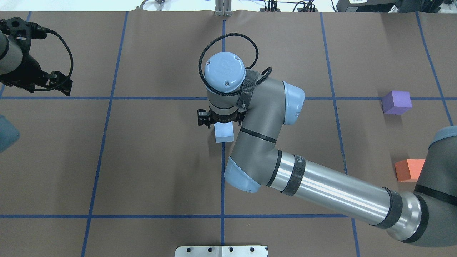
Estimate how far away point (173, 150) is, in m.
0.828
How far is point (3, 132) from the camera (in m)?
0.429
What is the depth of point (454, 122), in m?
0.879
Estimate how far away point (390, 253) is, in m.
0.731
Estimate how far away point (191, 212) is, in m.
0.762
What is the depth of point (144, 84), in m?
0.920
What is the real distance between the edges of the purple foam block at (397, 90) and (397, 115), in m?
0.088
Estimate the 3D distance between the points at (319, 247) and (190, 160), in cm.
47.0
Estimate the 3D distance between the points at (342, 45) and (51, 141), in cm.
111.4
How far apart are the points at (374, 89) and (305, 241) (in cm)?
59.9
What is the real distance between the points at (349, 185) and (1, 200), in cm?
97.1
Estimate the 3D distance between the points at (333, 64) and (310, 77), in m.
0.114
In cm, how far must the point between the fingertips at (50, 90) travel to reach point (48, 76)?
11.1
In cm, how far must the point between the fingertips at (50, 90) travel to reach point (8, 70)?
18.1
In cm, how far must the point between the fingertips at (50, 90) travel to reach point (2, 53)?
22.1
